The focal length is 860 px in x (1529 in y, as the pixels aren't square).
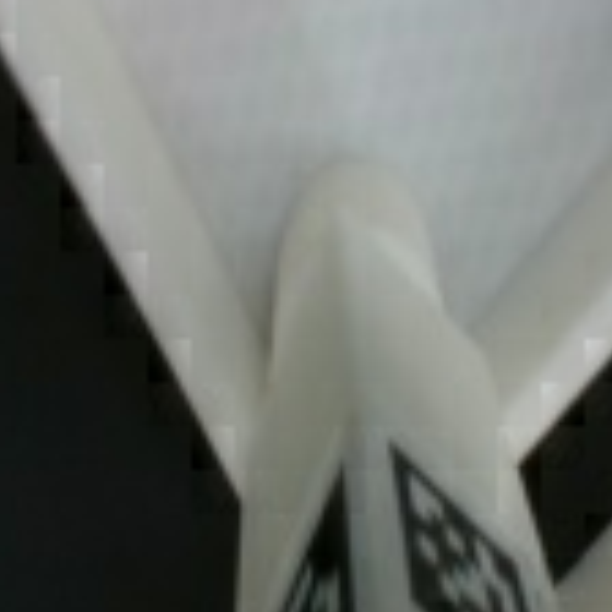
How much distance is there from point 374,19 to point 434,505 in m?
0.080

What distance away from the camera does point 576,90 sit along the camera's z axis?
172 millimetres

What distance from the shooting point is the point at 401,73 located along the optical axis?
0.172m

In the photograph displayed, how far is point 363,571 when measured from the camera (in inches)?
3.52

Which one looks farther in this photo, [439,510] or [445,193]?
[445,193]

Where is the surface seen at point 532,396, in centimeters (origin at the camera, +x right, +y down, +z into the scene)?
(4.2, 0.9, 15.8)

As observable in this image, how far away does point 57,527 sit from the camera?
0.194 metres

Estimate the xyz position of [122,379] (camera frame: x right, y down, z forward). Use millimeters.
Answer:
(-39, 9, 187)

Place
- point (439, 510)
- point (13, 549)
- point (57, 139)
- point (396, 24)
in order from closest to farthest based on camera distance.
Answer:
point (439, 510) → point (57, 139) → point (396, 24) → point (13, 549)

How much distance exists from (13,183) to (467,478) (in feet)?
0.345

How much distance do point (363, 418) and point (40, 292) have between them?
0.098 m

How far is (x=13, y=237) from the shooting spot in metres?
0.180

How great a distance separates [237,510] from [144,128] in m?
0.053

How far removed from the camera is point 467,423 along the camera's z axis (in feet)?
0.411

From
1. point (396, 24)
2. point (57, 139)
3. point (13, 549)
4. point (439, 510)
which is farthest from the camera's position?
point (13, 549)

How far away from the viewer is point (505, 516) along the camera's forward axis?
0.378 ft

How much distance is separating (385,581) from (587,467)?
0.388 ft

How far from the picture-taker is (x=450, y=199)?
0.177 m

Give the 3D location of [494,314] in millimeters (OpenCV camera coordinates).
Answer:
(40, 1, 179)

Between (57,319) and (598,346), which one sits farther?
(57,319)

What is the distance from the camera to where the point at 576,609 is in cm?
19.1

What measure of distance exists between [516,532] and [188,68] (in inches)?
3.46
